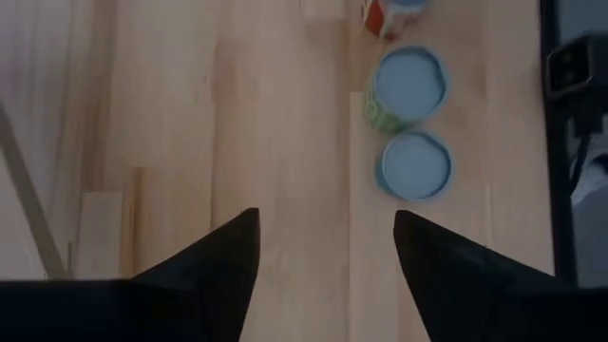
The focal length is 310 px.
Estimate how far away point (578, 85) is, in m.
0.270
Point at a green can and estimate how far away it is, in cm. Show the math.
Location: (408, 91)
Endpoints: (387, 54), (420, 120)
Apparent size = sqrt((420 - 387)^2 + (120 - 54)^2) = 74 px
Physical size ≈ 6.3 cm
Distance = focal length * physical size / apparent size = 310 * 6.3 / 74 = 26.4 cm
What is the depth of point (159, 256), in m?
0.303
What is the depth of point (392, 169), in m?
0.280
